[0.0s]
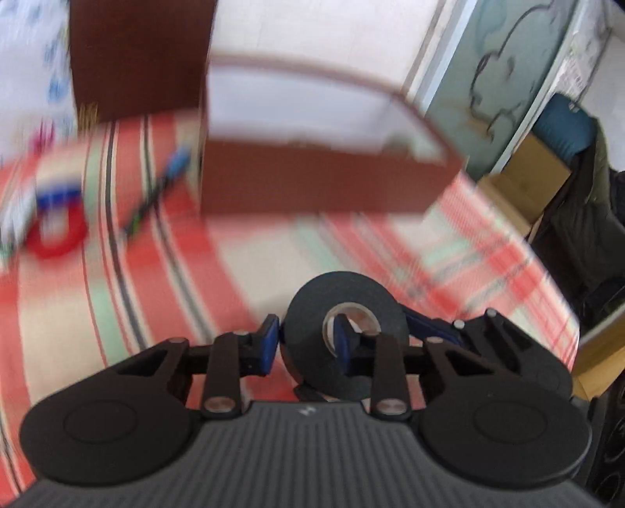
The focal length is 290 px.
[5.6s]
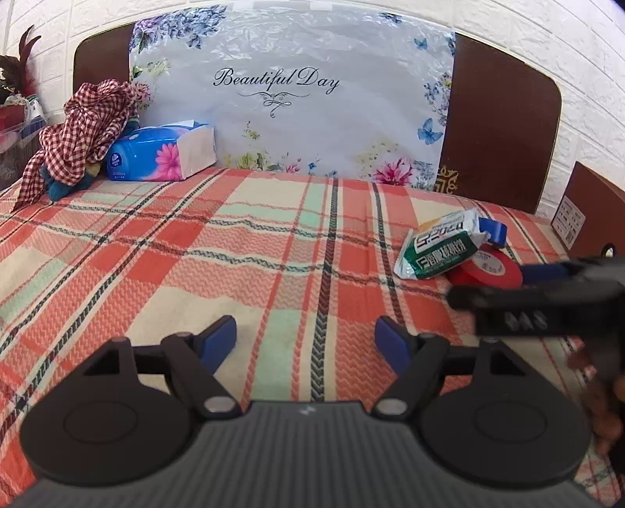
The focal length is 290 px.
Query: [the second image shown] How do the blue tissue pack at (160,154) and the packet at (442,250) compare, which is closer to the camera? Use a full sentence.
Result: Of the blue tissue pack at (160,154) and the packet at (442,250), the shallower in depth is the packet.
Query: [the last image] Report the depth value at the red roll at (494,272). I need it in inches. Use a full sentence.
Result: The camera is separated from the red roll at (494,272) by 7.9 in.
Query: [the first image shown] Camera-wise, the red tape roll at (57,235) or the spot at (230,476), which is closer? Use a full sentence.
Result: Between the red tape roll at (57,235) and the spot at (230,476), the one that comes first in depth is the spot at (230,476).
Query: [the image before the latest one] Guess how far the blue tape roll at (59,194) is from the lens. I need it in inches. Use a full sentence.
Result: The photo places the blue tape roll at (59,194) at a depth of 8.0 in.
